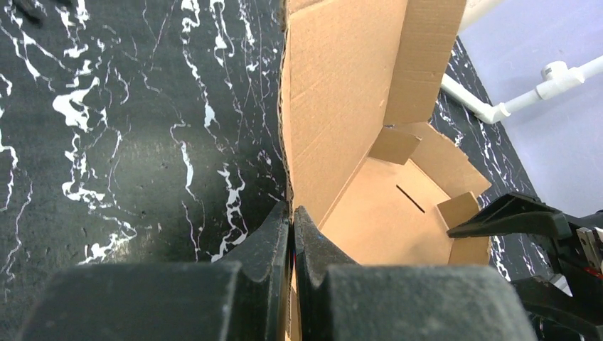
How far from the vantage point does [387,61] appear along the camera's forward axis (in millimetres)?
284

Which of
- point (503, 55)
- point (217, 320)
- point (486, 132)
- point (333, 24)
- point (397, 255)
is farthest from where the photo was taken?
point (503, 55)

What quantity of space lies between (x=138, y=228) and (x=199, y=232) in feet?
0.17

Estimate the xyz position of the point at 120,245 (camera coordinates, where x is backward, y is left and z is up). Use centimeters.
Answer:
(-25.6, 14.7, -6.0)

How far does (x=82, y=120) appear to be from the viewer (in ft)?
0.90

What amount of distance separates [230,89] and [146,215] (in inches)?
6.93

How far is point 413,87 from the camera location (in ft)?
1.09

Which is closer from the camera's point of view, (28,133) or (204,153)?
(28,133)

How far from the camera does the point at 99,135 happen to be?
0.28 m

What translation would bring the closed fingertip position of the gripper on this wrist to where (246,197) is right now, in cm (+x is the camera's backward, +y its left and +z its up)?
(-18.1, 5.1, -0.8)

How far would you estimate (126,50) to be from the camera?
1.046 ft

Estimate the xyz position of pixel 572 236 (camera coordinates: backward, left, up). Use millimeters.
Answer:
(-261, -238, -55)

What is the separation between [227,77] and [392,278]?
1.230ft

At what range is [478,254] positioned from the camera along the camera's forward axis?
39.1cm

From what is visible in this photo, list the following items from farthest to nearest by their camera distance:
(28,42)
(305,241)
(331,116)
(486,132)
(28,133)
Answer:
(486,132), (28,42), (28,133), (331,116), (305,241)

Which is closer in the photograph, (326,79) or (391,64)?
(326,79)

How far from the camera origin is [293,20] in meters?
0.13

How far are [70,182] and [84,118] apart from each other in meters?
0.06

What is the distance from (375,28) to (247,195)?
0.660 ft

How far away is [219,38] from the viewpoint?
1.271 ft

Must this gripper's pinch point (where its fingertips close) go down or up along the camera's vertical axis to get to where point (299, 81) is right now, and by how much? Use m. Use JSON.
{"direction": "up", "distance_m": 0.062}

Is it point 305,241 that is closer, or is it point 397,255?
point 305,241

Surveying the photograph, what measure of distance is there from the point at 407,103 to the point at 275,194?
0.18 meters

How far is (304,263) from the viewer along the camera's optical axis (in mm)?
77

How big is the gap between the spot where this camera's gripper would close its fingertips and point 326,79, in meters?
0.08

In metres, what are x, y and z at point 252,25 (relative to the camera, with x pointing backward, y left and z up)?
(-0.425, 0.061, 0.205)

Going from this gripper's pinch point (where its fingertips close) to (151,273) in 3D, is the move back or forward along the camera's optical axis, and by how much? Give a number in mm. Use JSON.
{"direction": "back", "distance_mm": 117}
